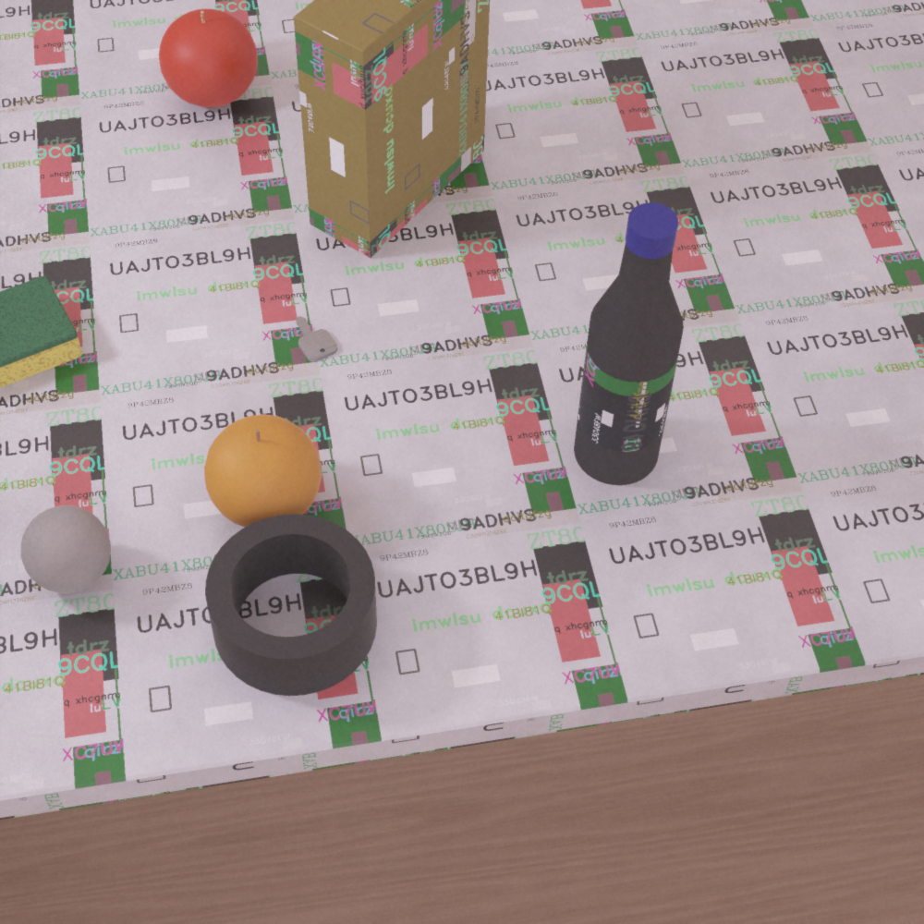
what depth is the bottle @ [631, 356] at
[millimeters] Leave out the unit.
1030
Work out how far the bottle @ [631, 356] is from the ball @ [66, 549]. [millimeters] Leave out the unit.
379
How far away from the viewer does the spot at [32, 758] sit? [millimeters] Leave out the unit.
1013
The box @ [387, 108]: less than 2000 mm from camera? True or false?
True
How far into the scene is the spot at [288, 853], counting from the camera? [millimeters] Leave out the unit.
1874
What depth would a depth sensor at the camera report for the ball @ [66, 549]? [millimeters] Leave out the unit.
1041
